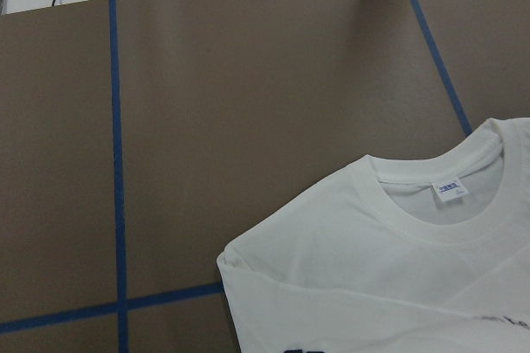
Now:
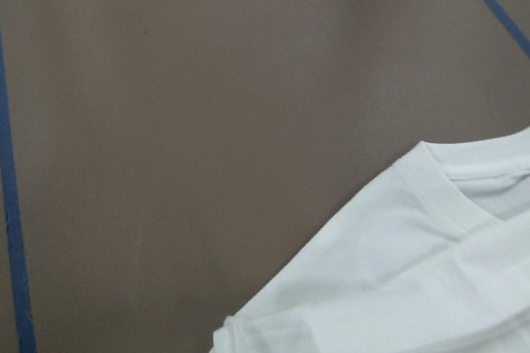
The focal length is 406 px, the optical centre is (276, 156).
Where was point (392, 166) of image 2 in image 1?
[346, 167]
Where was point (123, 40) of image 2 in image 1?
[194, 57]
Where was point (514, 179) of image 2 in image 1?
[419, 187]
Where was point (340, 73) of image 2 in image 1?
[328, 102]
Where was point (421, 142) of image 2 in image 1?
[366, 155]
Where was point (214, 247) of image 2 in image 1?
[230, 197]
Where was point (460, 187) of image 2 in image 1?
[384, 187]
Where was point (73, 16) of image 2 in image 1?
[164, 36]
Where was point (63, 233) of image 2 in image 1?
[145, 174]
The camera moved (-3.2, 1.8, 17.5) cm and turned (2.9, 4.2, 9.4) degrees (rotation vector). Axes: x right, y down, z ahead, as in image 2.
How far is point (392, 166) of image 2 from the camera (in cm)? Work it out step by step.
Match in image 1: (346, 167)
Lens distortion: small
Corrected for the turn = (346, 167) rotated by (-2.9, -4.2, -9.4) degrees = (318, 178)
Parallax in x = 318 - 392 = -74 px
Pixels from centre = 318 - 276 = 42 px
Depth = (focal length * move right - pixels from centre * move ahead) / parallax = (406 * (-3.2) - 42 * 17.5) / (-74) = (-1299.2 - 735) / (-74) = -2034.2 / (-74) = 27.5 cm
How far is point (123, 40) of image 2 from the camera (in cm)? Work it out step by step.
Match in image 1: (194, 57)
Lens distortion: small
Corrected for the turn = (194, 57) rotated by (-2.9, -4.2, -9.4) degrees = (150, 94)
Parallax in y = 94 - 40 = 54 px
Pixels from centre = 94 - 156 = -62 px
Depth = (focal length * move down - pixels from centre * move ahead) / parallax = (406 * 1.8 - (-62) * 17.5) / 54 = (730.8 - (-1085)) / 54 = 1815.8 / 54 = 33.6 cm
